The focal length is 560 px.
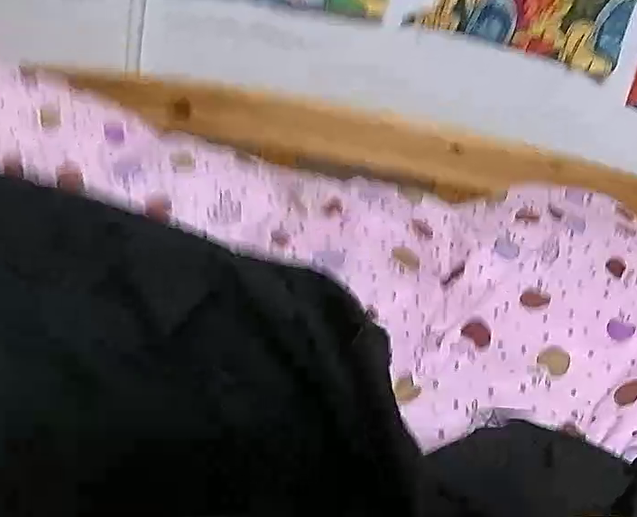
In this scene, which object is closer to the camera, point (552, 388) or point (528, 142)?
point (552, 388)

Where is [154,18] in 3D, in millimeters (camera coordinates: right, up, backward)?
(-191, 268, -568)

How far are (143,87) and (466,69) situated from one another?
33.8 centimetres

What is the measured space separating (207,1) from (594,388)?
1.733 ft

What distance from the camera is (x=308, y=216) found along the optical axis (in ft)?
1.176

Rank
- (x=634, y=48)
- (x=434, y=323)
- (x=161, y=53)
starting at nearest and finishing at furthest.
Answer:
(x=434, y=323) < (x=634, y=48) < (x=161, y=53)

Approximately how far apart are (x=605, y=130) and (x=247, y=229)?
0.433 metres

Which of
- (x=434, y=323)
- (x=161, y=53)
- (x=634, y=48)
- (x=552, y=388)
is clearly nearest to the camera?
(x=552, y=388)

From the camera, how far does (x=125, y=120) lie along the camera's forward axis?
15.54 inches

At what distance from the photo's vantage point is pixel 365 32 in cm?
54.7

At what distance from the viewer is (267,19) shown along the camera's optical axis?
55.4cm

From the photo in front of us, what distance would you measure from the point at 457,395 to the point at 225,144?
39.0 cm

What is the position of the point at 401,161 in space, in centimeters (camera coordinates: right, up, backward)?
(8.1, 9.6, -53.9)

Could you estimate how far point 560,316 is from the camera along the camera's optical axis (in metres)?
0.297

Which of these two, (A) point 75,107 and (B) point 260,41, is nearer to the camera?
(A) point 75,107

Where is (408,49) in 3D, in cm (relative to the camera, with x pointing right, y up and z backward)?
(8.9, 22.0, -54.9)

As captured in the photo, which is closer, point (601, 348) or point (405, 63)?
point (601, 348)

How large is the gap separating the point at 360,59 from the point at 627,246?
33.9 centimetres

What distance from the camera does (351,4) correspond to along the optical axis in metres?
0.535

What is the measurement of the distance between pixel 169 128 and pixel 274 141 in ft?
0.377

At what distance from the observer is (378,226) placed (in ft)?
1.177

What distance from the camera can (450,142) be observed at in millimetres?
524

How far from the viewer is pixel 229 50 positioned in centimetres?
57.6
